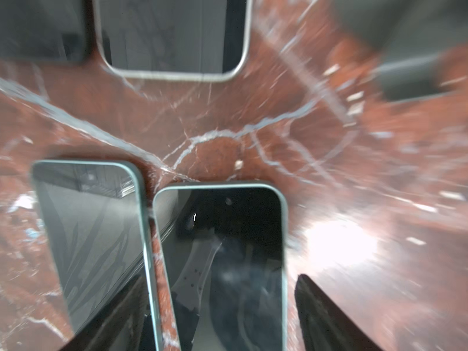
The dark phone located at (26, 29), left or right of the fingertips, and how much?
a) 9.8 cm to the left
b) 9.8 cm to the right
a) 9.8 cm to the left
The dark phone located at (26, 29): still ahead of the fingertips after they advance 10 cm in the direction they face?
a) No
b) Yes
a) No
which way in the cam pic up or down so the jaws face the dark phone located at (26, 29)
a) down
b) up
b) up
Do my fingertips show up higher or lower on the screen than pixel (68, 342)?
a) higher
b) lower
a) higher
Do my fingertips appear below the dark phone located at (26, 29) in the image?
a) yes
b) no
a) yes
